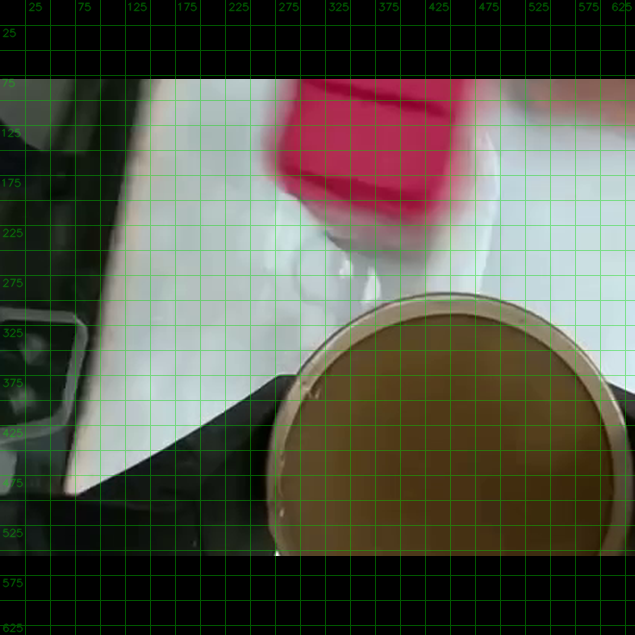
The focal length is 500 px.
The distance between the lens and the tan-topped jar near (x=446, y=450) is 3.0 inches.
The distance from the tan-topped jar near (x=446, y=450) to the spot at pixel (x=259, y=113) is 7.2 inches.
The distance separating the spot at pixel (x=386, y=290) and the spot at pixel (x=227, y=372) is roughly 2.9 inches.
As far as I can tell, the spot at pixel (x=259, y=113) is 8.6 inches from the camera.
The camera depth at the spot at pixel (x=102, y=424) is 8.8 inches.
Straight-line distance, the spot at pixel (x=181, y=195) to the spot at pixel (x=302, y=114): 4.3 inches.
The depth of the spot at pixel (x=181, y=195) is 8.7 inches.
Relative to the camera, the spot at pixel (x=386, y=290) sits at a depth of 8.0 inches.
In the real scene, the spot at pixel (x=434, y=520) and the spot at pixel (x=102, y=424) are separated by 7.2 inches, point to point.
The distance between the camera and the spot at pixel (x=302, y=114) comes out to 4.9 inches.
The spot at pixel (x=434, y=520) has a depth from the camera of 3.0 inches.
